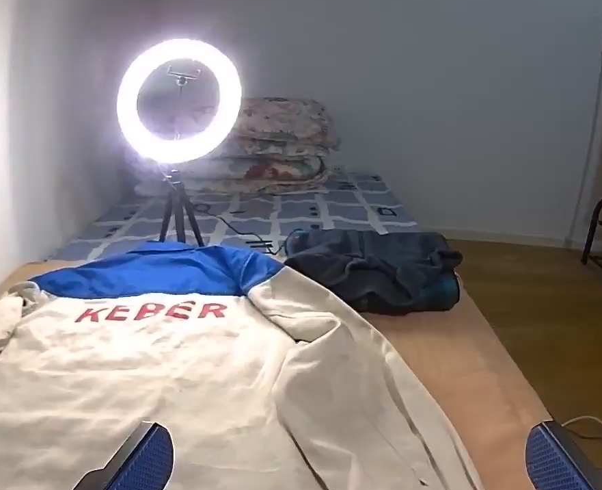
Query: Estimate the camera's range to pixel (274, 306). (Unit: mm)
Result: Approx. 606 millimetres.
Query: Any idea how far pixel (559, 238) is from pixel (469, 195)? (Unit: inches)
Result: Approx. 24.4 inches.
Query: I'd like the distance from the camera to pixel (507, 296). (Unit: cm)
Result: Approx. 135.0 centimetres.
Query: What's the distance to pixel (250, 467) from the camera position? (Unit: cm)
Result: Approx. 36.3 centimetres.
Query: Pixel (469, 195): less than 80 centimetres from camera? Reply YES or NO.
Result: NO.
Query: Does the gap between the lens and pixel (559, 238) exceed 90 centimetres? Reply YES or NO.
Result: YES.
